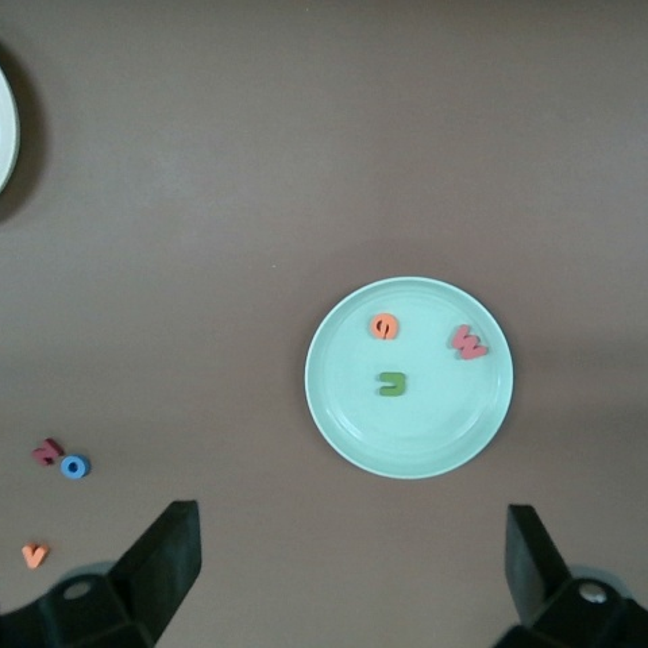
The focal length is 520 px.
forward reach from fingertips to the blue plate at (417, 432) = 14in.
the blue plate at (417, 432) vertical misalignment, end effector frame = Down 4in.
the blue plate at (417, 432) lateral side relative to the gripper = Right.
